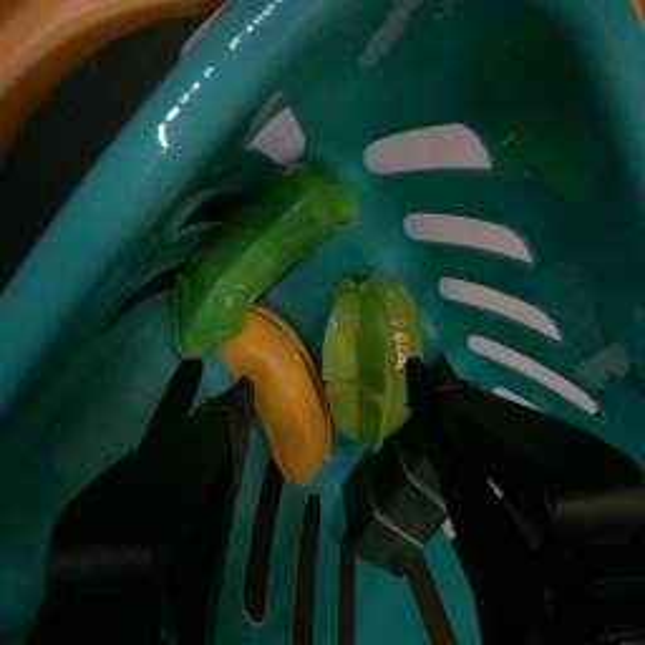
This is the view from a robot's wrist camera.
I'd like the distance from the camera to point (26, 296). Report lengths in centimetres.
6.9 cm.

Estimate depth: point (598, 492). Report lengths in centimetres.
7.2 cm.

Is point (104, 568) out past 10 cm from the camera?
No.

